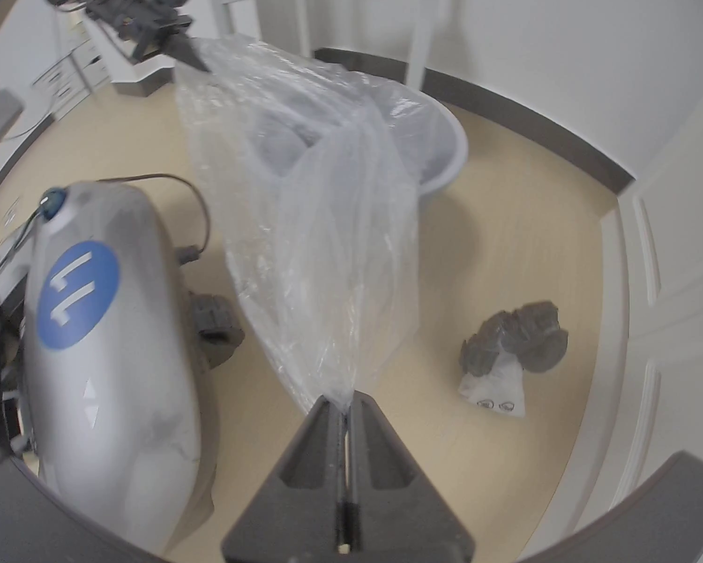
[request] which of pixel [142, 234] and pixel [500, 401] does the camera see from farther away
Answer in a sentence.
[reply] Ranking pixel [142, 234] and pixel [500, 401] by depth, the farther comes out as pixel [500, 401].
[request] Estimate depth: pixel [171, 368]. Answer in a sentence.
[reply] Pixel [171, 368] lies at roughly 0.137 m from the camera.
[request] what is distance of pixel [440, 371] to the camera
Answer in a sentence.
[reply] In this image, the depth of pixel [440, 371] is roughly 0.352 m.
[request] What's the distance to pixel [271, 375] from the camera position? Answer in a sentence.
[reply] Relative to the camera, pixel [271, 375] sits at a depth of 0.347 m.
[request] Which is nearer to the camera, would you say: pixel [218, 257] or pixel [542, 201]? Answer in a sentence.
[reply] Comparing pixel [218, 257] with pixel [542, 201], the nearer to the camera is pixel [218, 257].
